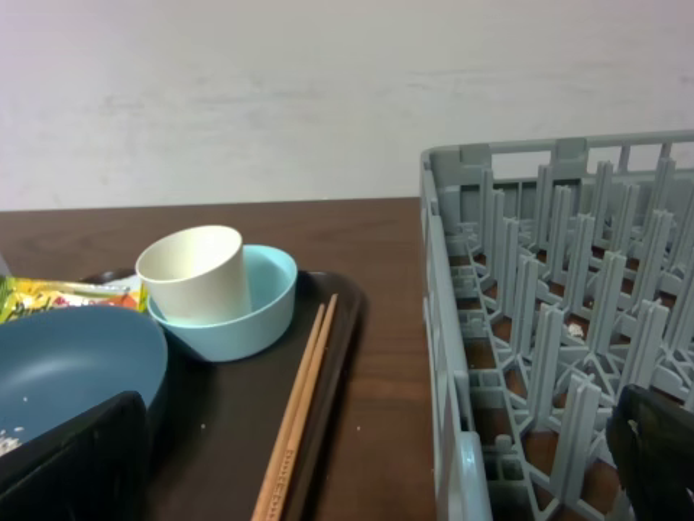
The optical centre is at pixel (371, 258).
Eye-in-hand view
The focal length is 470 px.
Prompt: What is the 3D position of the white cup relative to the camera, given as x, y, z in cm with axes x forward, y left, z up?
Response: 36.1, 14.1, -0.3

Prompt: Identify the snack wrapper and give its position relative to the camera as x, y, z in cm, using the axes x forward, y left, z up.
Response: 38.0, 28.4, -3.2

